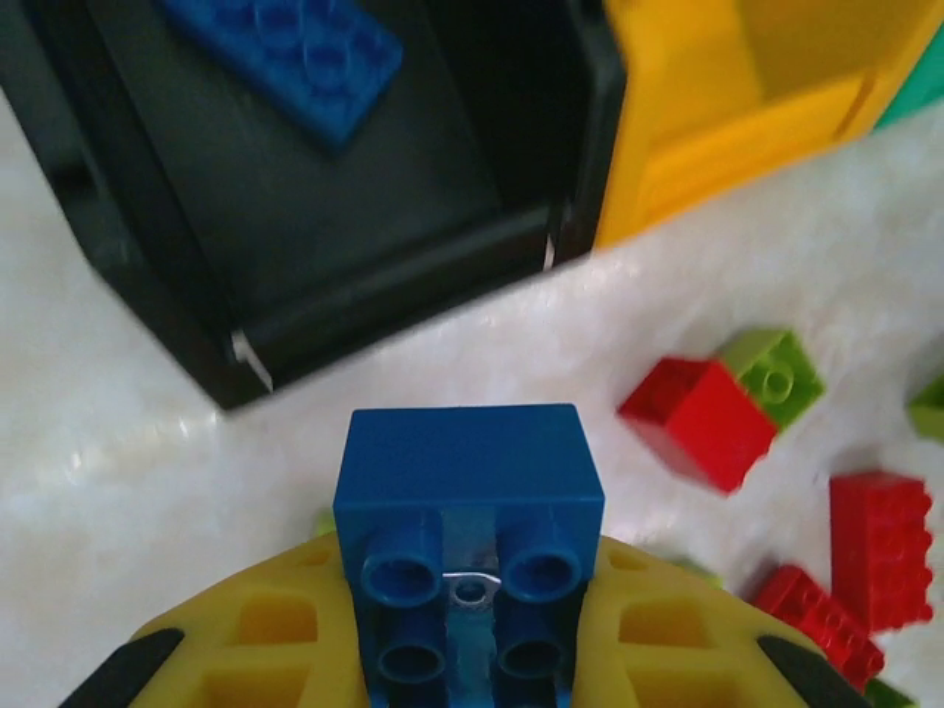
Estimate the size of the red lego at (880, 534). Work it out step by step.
Actual size ≈ 6.7 cm
Opposite edges: (880, 471), (882, 630)
Apparent size = sqrt((882 - 880)^2 + (630 - 471)^2) = 159 px
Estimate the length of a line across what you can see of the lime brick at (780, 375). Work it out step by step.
Actual size ≈ 3.6 cm
Opposite edges: (745, 332), (807, 408)
Apparent size = sqrt((807 - 745)^2 + (408 - 332)^2) = 98 px
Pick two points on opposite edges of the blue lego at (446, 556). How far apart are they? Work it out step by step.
Actual size ≈ 3.1 cm
Opposite edges: (342, 556), (595, 556)
Apparent size = 595 - 342 = 253 px
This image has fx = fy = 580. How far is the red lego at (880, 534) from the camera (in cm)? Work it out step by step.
Distance = focal length * actual size / apparent size = 580 * 6.7 / 159 = 24.4 cm
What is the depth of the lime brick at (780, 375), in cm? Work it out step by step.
Distance = focal length * actual size / apparent size = 580 * 3.6 / 98 = 21.3 cm
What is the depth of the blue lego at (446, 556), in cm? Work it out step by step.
Distance = focal length * actual size / apparent size = 580 * 3.1 / 253 = 7.1 cm
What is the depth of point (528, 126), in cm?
16.4
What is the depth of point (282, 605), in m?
0.068
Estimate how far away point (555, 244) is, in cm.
17.1
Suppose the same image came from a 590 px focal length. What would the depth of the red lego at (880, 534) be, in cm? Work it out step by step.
Distance = focal length * actual size / apparent size = 590 * 6.7 / 159 = 24.9 cm
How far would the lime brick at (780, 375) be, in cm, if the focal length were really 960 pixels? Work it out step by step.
Distance = focal length * actual size / apparent size = 960 * 3.6 / 98 = 35.3 cm
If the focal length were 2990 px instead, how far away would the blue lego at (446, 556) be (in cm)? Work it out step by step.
Distance = focal length * actual size / apparent size = 2990 * 3.1 / 253 = 36.6 cm
